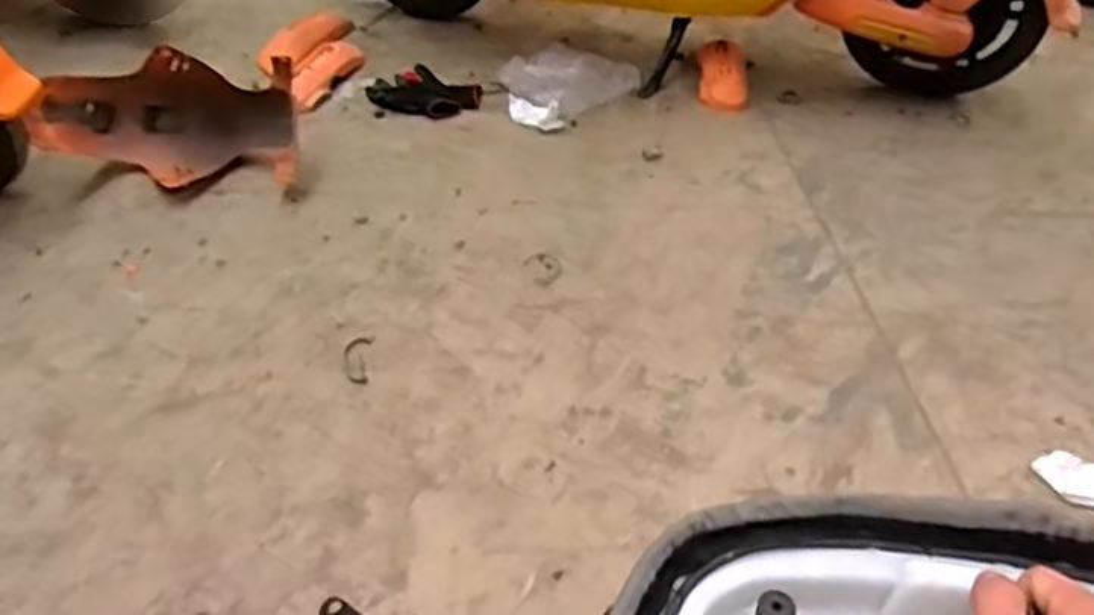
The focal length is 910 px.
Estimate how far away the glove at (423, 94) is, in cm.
184.0
